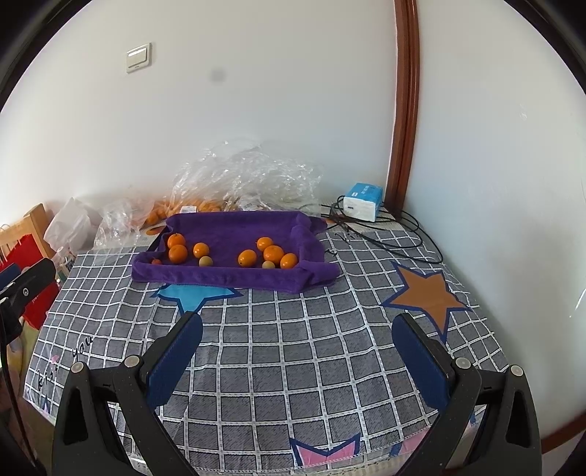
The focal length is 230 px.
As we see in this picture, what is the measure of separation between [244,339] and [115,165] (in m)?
0.698

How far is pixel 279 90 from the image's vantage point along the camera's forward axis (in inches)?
20.06

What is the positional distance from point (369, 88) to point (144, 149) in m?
0.706

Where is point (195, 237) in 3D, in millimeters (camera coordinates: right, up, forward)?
(-242, 28, 494)

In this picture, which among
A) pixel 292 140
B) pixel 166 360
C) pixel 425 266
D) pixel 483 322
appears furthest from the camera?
pixel 292 140

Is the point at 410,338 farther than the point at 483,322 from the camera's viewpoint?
No

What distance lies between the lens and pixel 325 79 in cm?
50.1

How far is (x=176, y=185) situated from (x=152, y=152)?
0.482 ft

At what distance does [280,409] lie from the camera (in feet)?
0.711

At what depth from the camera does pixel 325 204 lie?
0.660 metres

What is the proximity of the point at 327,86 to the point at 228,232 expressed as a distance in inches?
19.20

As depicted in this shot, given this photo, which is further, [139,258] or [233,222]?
[233,222]

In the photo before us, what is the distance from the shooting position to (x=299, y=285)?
366mm

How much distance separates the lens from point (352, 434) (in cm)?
18.8

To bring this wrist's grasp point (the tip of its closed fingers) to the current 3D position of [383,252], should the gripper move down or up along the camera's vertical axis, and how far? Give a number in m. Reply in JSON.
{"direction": "up", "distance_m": 0.030}

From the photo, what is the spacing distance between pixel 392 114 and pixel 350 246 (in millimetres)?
470

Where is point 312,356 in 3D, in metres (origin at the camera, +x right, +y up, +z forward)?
(0.019, -0.142, 0.274)

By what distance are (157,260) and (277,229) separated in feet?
0.912

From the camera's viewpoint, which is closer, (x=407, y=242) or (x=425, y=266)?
(x=425, y=266)

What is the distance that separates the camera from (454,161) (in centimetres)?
42.5

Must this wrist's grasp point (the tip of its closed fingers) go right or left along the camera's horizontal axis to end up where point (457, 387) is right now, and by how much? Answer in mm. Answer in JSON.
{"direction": "right", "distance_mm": 52}

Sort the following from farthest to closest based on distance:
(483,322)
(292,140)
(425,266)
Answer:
1. (292,140)
2. (425,266)
3. (483,322)

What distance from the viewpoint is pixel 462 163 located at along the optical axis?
0.400m

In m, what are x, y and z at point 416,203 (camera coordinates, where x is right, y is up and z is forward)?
(0.368, 0.141, 0.620)

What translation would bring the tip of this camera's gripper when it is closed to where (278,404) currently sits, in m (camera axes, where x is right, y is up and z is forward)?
(-0.025, -0.148, 0.093)

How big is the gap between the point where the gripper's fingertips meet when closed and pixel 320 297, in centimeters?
23.9

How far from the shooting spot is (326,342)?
293mm
